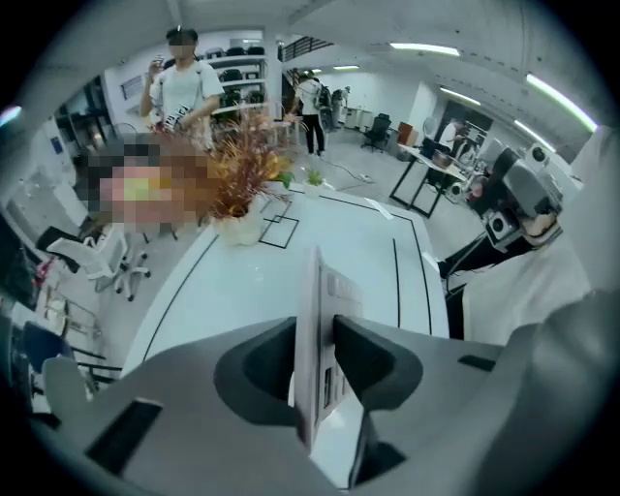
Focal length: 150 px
is the surface at (212, 239) more distant from the lens than the surface at (228, 220)
a) No b) Yes
Answer:
b
depth check: the surface at (356, 174) vs the surface at (378, 253), which is farther
a) the surface at (356, 174) b) the surface at (378, 253)
Answer:
a
Please determine how far apart the surface at (212, 239) and the surface at (370, 341) are.
a) 37.8 centimetres b) 18.7 centimetres
Answer:
a
Compared with the surface at (370, 341), is the surface at (400, 211) farther from the camera?
a) Yes b) No
Answer:
a
